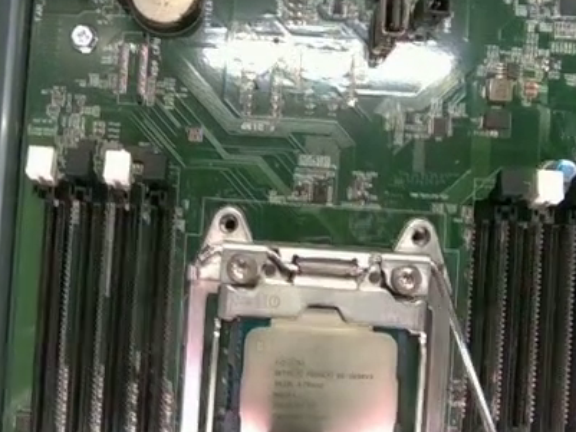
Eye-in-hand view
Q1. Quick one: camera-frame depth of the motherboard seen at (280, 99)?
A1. That's 169 mm.

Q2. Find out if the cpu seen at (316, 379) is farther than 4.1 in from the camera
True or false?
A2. true

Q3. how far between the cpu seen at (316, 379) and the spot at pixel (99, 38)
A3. Somewhere around 117 mm.

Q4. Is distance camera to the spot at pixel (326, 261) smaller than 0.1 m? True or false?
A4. false

